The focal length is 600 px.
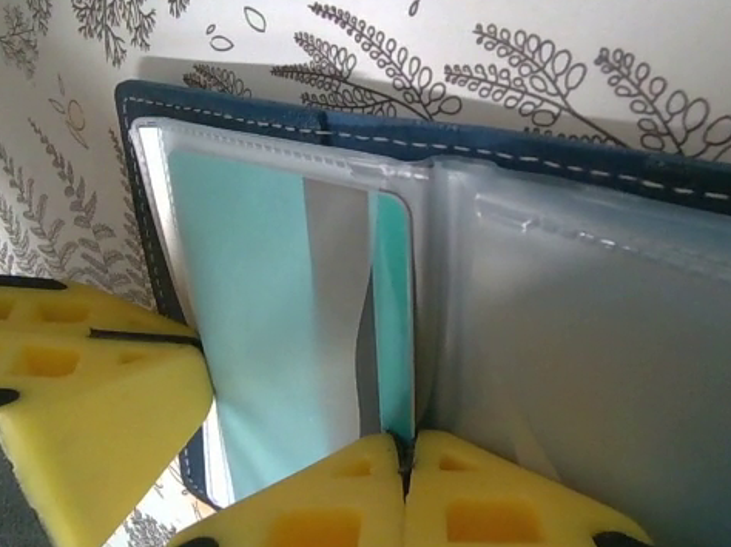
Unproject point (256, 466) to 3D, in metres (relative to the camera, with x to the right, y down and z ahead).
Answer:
(-0.023, 0.040, 0.129)

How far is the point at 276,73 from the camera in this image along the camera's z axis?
9.7 centimetres

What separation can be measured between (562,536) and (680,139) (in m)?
0.043

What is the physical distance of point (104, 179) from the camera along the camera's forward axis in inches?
5.79

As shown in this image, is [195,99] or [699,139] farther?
[195,99]

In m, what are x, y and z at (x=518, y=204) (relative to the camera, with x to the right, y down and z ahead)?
(0.018, -0.008, 0.068)

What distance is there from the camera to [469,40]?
2.89 inches

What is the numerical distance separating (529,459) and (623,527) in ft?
0.056

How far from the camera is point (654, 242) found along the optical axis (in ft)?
0.194

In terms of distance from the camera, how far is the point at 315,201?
0.087m

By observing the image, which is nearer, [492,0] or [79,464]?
[492,0]

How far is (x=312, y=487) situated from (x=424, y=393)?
0.071 feet

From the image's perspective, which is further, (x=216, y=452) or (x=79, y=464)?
(x=216, y=452)

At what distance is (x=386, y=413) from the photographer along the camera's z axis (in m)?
0.092

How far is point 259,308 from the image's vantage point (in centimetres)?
10.6

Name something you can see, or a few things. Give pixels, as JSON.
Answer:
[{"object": "clear plastic sleeve", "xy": [639, 376]}]

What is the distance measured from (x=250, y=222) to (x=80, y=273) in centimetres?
9.6

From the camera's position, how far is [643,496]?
6.9 cm
